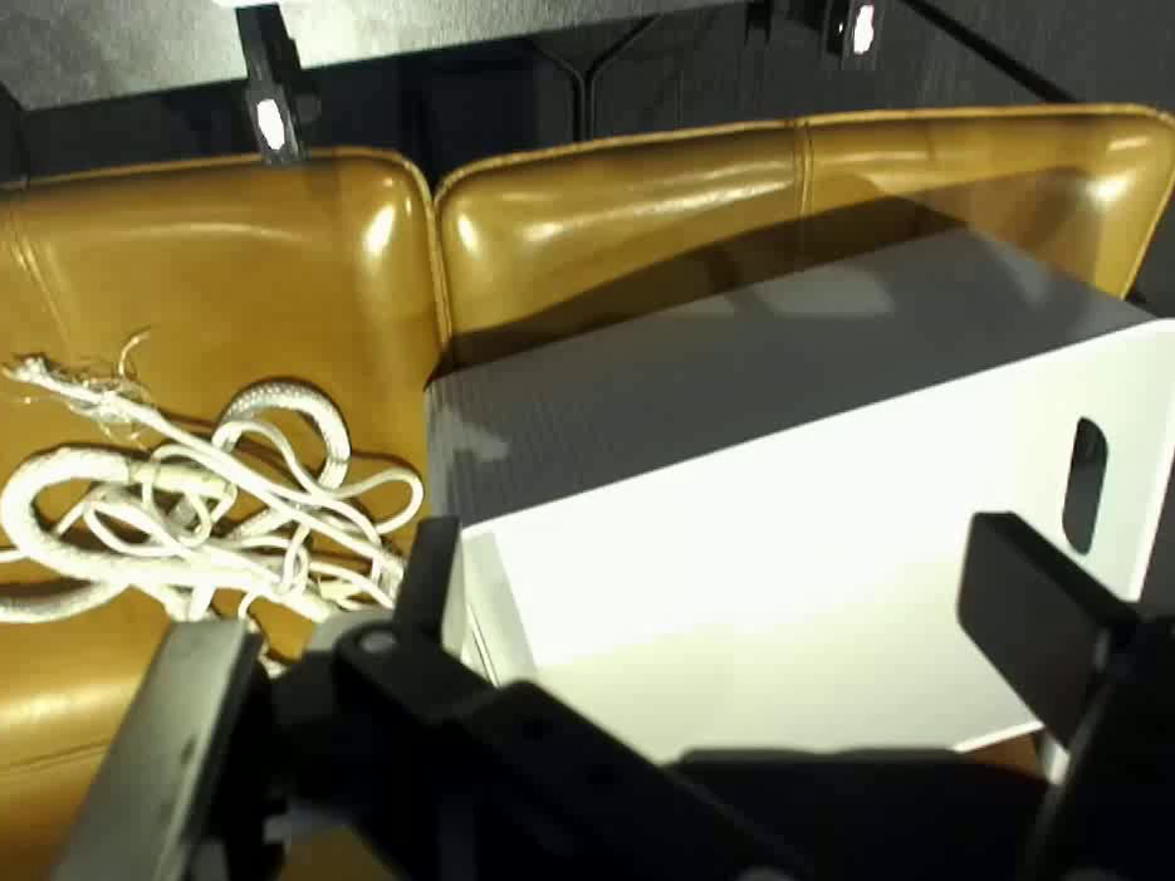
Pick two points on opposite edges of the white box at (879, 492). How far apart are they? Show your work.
Actual size ≈ 38.4 cm
Edges: (437, 510), (1165, 481)
Apparent size = √((1165 − 437)² + (510 − 481)²) = 729 px
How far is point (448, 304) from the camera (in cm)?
55.0
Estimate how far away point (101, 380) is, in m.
0.550
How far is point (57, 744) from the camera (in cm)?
68.2
